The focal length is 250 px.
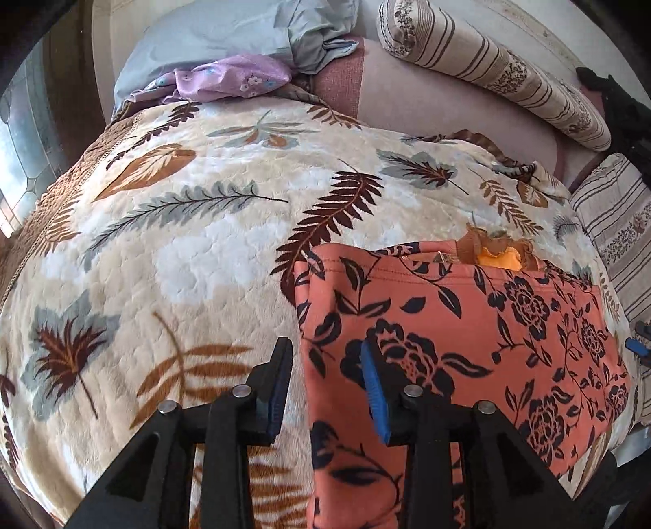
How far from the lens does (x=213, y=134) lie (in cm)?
33.0

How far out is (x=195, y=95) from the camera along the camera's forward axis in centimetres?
31.2

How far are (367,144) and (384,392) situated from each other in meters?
0.397

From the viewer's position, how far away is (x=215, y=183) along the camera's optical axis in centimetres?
25.8

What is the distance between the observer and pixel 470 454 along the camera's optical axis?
53 mm

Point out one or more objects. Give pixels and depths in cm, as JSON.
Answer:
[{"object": "leaf-print blanket", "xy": [183, 252], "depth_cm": 20.0}]

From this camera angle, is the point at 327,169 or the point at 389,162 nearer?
the point at 327,169

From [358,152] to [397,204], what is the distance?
0.131 metres

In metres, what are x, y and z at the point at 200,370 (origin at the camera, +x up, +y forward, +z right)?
(-0.061, 0.145, -0.083)

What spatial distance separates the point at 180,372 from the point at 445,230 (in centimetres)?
30.0

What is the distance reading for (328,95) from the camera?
42.3cm

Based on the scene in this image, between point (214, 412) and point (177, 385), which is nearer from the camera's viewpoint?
point (214, 412)

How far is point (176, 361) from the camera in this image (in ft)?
0.471

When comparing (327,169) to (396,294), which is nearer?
(396,294)

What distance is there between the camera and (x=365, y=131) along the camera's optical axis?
0.405 m

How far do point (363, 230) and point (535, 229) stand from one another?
1.161 ft

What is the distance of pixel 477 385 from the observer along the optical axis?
14.4 centimetres

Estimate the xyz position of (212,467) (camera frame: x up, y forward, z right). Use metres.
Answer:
(-0.047, 0.045, -0.028)
